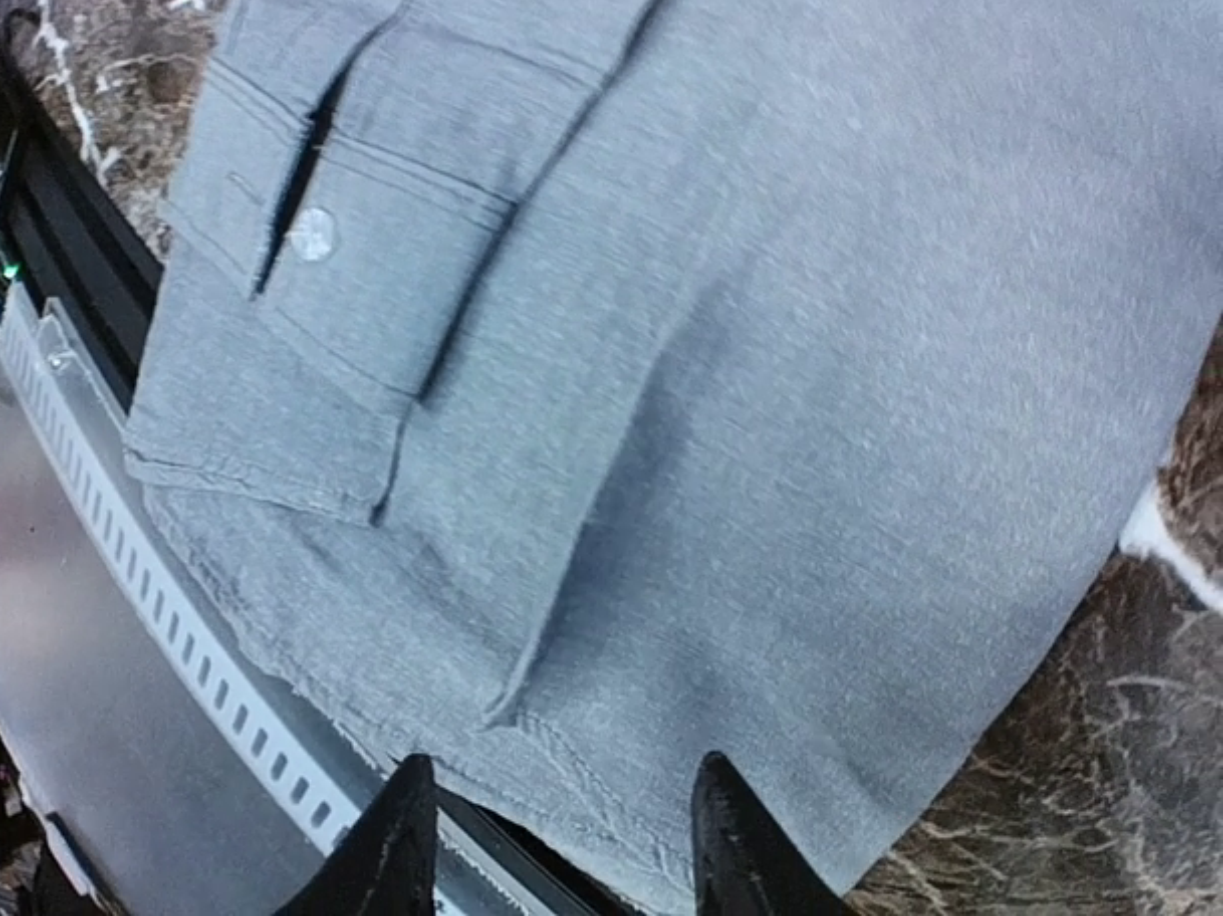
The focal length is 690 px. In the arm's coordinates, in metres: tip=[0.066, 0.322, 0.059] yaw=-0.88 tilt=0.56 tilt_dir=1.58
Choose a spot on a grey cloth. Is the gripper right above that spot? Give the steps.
Grey cloth: pixel (715, 394)
Where the gripper would land: (655, 675)
Error right in the picture: about 0.010 m
Error up in the picture: about 0.055 m
Picture right, in the arm's axes = (cos(yaw), sin(yaw)) = (cos(-0.88), sin(-0.88)) = (0.637, -0.771)
Picture up, in the arm's axes = (-sin(yaw), cos(yaw)) = (0.771, 0.637)
Move = error right * picture right + error up * picture up = 0.010 * (0.637, -0.771) + 0.055 * (0.771, 0.637) = (0.049, 0.027) m
Goal = tip + move = (0.066, 0.322) + (0.049, 0.027) = (0.115, 0.349) m
Distance to move = sqrt(0.049^2 + 0.027^2) = 0.056 m
Lined up (within 0.02 m)? 0.056 >= 0.02, so no
